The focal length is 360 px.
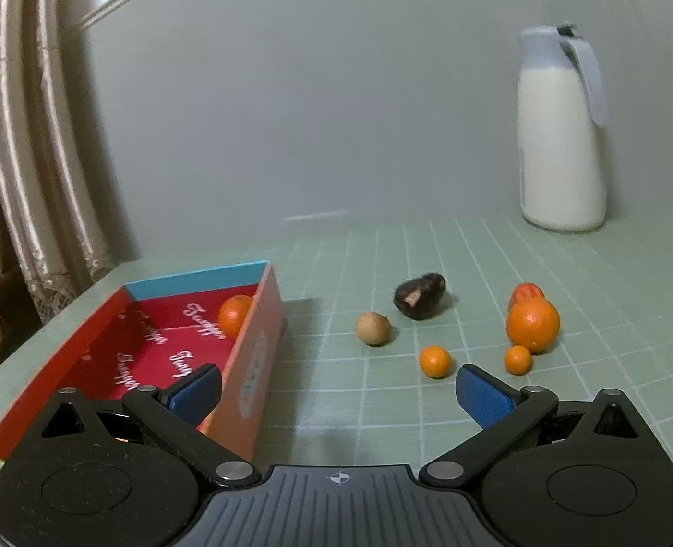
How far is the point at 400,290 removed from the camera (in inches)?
11.92

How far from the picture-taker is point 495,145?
1.590 ft

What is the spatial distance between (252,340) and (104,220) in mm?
638

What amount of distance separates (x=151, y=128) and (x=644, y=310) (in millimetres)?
760

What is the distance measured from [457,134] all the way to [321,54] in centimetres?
23.9

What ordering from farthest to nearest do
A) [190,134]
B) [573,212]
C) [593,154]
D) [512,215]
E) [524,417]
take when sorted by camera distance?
[190,134]
[512,215]
[573,212]
[593,154]
[524,417]

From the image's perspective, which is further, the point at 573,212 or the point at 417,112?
the point at 417,112

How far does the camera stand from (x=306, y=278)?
41.1 cm

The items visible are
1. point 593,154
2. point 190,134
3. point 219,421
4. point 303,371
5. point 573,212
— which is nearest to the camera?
point 219,421

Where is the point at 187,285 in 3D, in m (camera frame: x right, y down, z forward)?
(-0.143, 0.011, 0.325)

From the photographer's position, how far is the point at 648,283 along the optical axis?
0.258 m

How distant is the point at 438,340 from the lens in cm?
26.6

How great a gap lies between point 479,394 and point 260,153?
0.532 m

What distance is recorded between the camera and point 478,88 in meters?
0.454

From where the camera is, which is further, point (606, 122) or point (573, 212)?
point (573, 212)

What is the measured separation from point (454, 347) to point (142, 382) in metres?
0.257

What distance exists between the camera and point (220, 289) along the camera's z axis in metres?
0.324

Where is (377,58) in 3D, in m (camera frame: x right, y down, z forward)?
(0.060, -0.319, 0.463)

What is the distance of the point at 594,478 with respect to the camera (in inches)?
1.84

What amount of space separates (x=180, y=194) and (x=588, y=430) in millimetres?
673

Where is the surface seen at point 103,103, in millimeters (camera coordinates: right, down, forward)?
(-469, -346, 554)

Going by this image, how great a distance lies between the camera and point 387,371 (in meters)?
0.245

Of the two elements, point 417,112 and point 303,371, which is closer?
point 303,371
